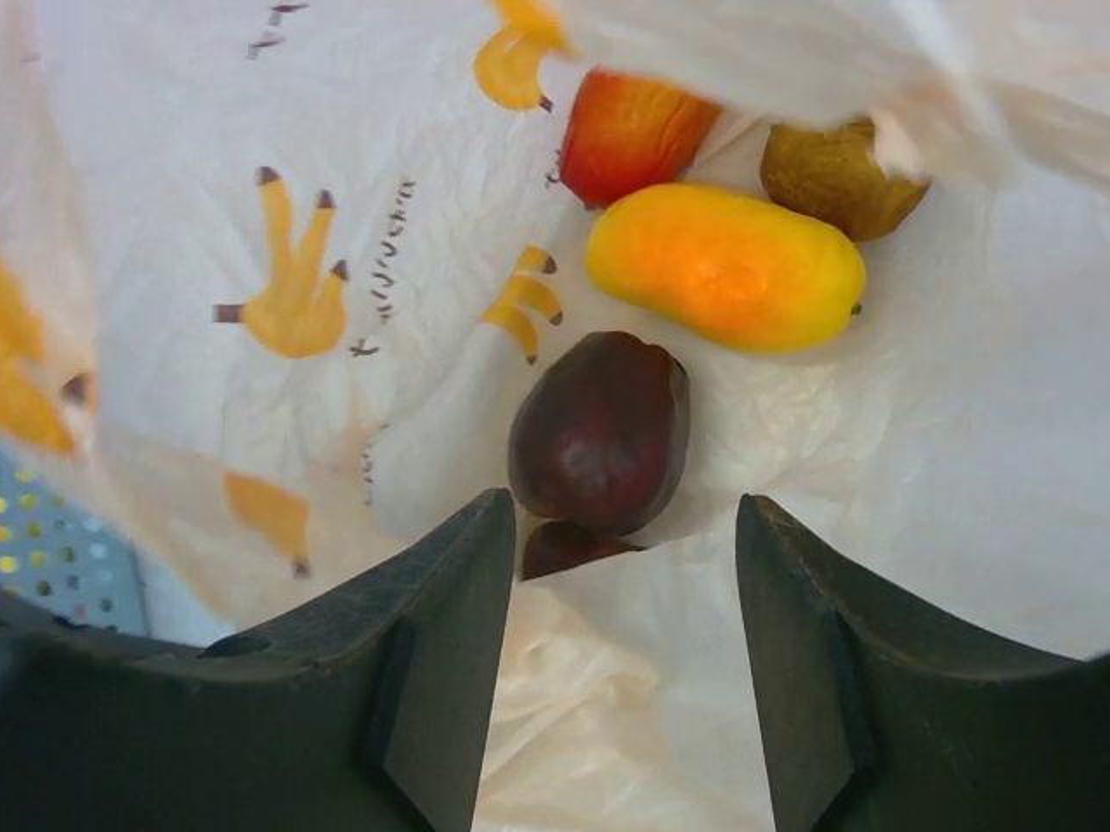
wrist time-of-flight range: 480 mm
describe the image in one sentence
A dark two-jaw gripper points at several fruit-like items, including a yellow-orange one and a dark purple-brown one, lying on a crumpled pale sheet with a printed pattern.
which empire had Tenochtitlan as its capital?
The Aztec Empire
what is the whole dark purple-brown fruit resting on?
It's resting on the pale, wrinkled printed sheet.
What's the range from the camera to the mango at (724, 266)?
29.3 cm.
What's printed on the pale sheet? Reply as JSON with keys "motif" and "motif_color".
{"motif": "bananas", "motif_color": "yellow"}
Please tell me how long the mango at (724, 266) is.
11.4 cm.
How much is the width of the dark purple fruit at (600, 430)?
7.0 cm.
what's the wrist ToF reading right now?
The wrist time-of-flight sensor reads 480 mm.
